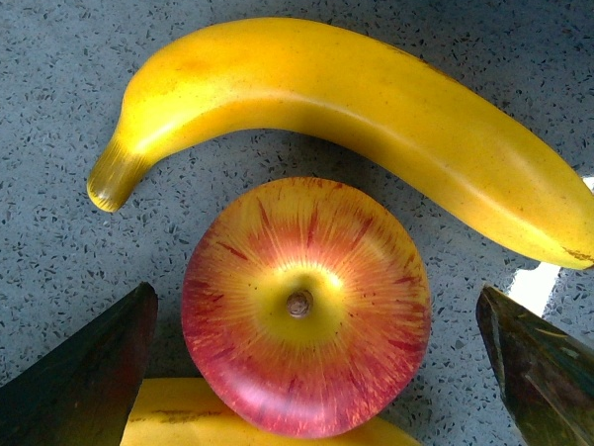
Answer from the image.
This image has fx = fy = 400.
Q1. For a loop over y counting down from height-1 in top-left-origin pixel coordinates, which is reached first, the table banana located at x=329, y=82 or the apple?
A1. the apple

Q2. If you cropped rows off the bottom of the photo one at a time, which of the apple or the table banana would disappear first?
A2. the apple

